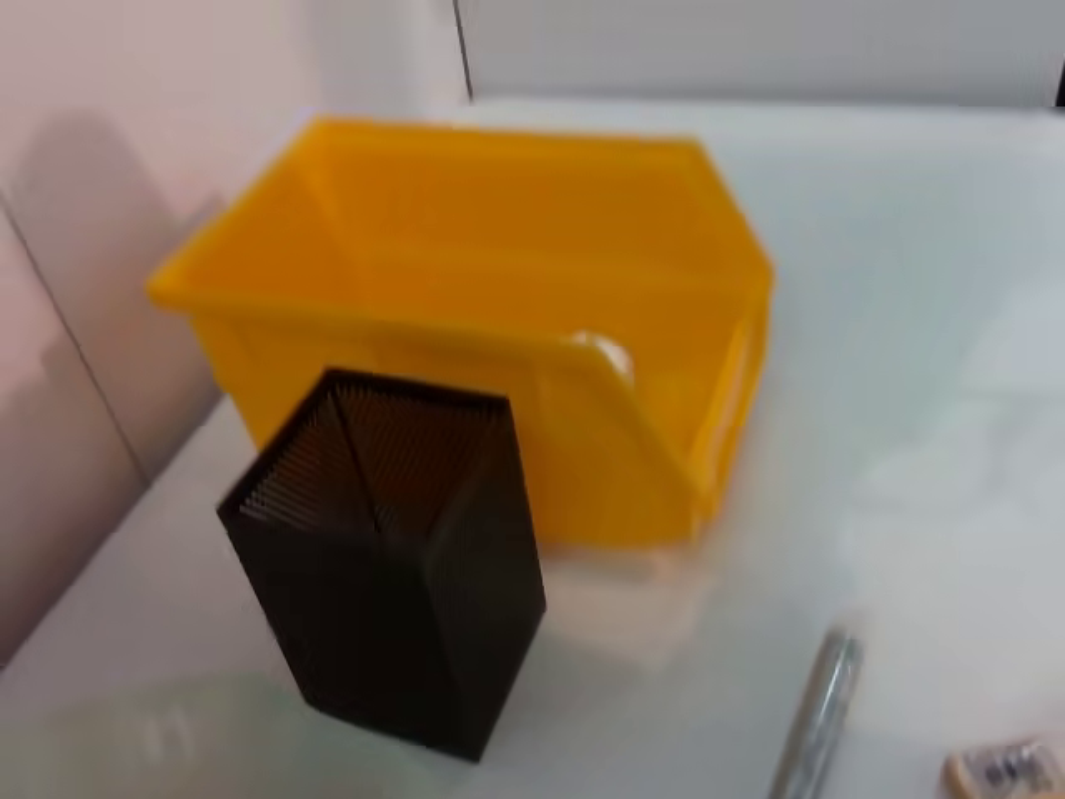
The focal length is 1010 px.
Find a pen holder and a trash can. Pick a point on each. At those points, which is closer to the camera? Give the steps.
Pen holder: at (391, 575), depth: about 29.6 cm
Trash can: at (485, 283), depth: about 48.6 cm
Comparison: 29.6 < 48.6
Answer: pen holder
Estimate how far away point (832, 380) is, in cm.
48.2
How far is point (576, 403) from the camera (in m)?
0.353
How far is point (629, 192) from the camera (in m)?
0.431
